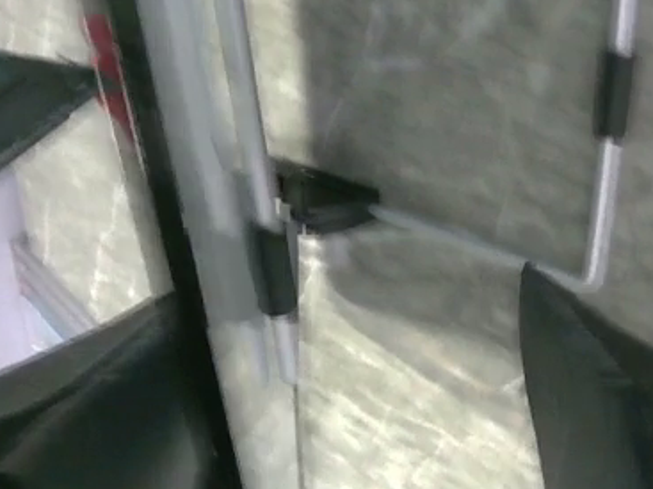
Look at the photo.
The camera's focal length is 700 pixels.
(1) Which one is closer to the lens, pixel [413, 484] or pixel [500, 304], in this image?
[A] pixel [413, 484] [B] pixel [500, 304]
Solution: B
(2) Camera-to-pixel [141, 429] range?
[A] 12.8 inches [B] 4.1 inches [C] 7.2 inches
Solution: B
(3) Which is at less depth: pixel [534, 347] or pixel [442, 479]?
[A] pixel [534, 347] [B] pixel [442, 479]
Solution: A
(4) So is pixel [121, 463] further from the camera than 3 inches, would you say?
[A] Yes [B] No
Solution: A
